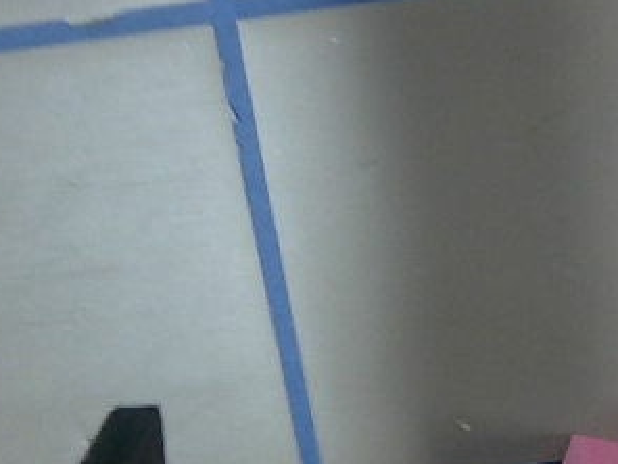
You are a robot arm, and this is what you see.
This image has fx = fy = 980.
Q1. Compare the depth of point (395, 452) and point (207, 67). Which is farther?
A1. point (395, 452)

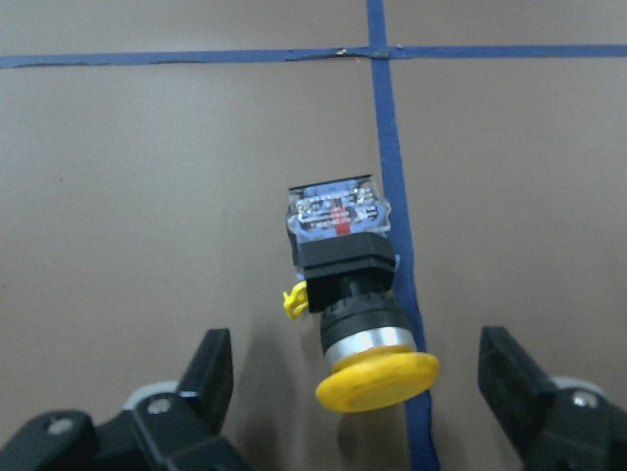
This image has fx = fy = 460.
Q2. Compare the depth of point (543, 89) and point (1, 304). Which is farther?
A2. point (543, 89)

